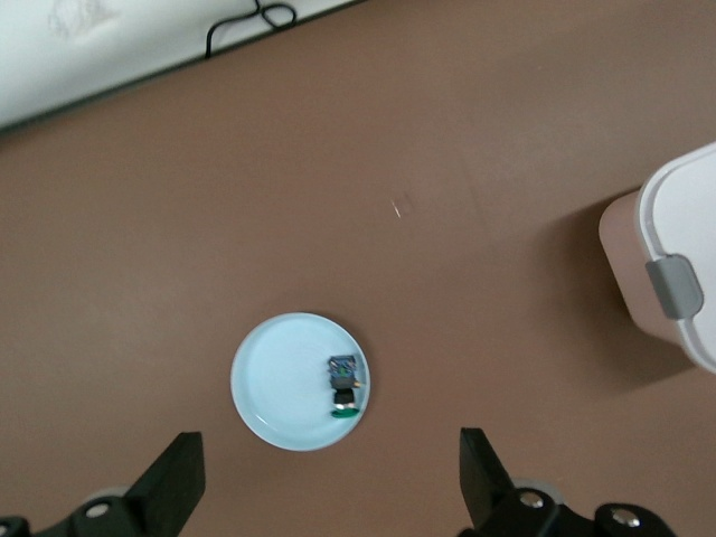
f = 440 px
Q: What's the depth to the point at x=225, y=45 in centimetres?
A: Approximately 59.3 cm
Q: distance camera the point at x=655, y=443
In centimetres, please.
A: Approximately 58.3 cm
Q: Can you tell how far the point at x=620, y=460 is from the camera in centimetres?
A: Approximately 58.4 cm
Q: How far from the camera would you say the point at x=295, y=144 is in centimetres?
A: Approximately 59.3 cm
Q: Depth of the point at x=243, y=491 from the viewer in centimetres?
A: Approximately 59.6 cm
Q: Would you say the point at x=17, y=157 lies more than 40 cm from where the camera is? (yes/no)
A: Yes
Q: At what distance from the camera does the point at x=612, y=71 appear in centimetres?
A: Approximately 58.3 cm
